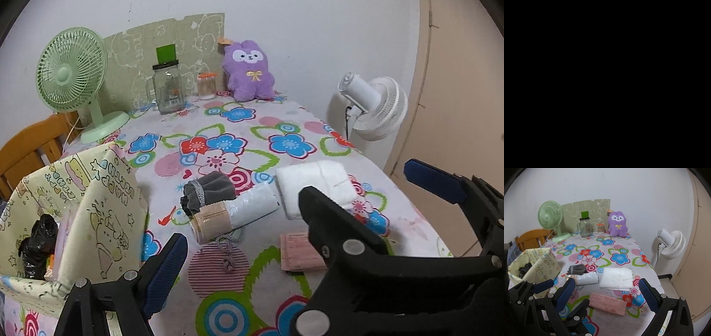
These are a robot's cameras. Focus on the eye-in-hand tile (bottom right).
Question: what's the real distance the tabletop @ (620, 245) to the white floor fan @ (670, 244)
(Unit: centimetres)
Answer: approx. 46.2cm

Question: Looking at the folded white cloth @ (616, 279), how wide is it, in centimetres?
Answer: approx. 8.8cm

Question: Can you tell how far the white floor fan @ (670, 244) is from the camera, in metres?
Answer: approx. 0.496m

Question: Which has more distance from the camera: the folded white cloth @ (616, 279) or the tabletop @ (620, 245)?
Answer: the tabletop

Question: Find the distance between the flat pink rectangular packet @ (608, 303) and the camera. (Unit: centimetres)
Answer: approx. 16.4cm

